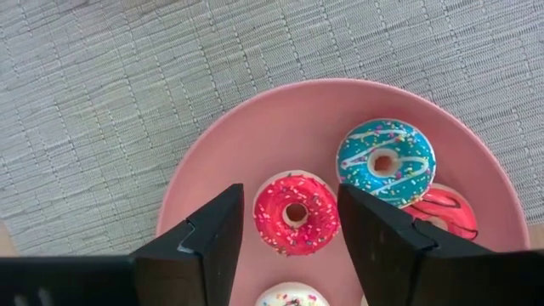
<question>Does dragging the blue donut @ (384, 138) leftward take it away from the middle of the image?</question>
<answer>No.</answer>
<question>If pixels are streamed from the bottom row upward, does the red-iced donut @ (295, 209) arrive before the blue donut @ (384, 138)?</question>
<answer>Yes.</answer>
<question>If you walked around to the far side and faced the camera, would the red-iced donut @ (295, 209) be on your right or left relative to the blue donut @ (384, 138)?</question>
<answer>Right.</answer>
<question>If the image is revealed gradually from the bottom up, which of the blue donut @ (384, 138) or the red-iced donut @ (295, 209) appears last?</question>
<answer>The blue donut.</answer>
